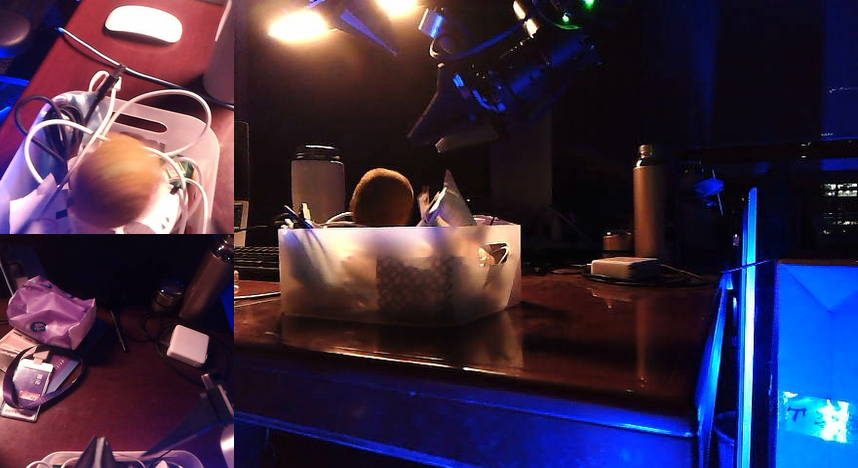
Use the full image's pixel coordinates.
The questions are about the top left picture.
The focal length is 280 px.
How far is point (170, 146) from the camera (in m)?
0.256
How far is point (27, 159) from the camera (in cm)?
21.4
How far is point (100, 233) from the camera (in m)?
0.190
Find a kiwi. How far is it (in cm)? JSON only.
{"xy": [117, 181], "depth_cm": 18.0}
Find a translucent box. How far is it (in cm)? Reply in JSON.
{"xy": [208, 170], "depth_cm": 22.1}
